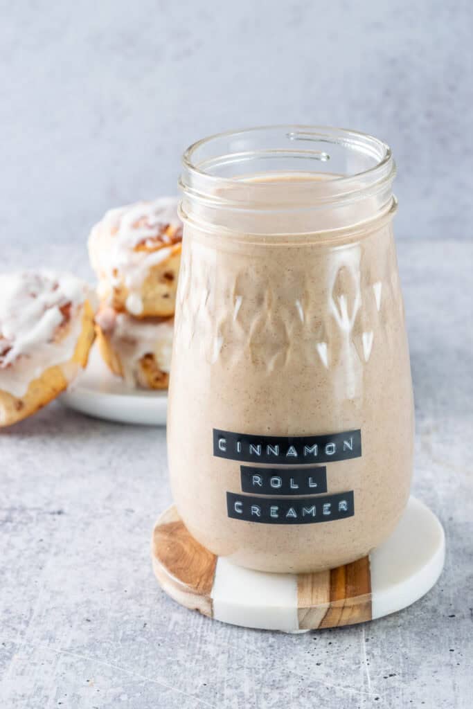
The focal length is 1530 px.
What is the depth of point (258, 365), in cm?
51.1
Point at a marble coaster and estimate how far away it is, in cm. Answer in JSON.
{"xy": [300, 590], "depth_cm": 53.9}
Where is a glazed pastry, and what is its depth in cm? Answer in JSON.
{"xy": [138, 257], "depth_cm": 69.4}
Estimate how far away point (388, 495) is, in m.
0.537
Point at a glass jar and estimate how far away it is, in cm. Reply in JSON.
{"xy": [291, 349], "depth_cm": 50.8}
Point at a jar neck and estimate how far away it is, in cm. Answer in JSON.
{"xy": [287, 181], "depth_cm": 54.2}
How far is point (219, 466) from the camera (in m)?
0.529
